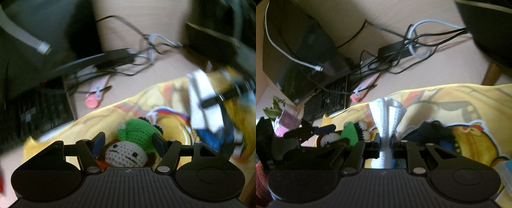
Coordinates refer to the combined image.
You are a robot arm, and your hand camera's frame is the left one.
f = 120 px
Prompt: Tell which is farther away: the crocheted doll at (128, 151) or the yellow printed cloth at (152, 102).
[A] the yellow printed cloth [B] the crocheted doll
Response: A

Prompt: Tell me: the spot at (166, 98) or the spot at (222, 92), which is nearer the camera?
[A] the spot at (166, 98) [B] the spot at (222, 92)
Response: B

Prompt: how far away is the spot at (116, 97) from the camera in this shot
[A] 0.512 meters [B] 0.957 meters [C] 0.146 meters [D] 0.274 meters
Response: D

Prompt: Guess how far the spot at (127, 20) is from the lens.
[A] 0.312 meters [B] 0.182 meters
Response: A

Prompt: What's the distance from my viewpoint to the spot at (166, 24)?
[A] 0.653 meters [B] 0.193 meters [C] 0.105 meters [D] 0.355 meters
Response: D

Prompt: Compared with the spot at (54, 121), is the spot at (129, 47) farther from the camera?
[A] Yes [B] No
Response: A

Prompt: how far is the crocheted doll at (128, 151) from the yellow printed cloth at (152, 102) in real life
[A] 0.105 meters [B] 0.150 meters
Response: B

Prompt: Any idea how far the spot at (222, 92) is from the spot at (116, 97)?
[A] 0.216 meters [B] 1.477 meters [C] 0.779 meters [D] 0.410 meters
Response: A

